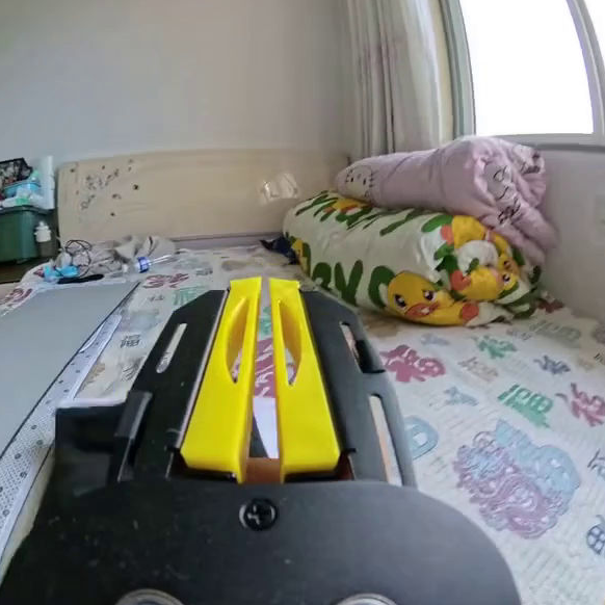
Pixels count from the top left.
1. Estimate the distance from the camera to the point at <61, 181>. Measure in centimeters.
147
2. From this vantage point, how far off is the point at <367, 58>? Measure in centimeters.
156
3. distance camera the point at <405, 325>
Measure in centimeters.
82
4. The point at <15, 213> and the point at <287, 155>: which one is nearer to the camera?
point at <15, 213>
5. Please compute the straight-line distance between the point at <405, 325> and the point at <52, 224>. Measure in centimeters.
220
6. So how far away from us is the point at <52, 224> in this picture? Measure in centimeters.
150
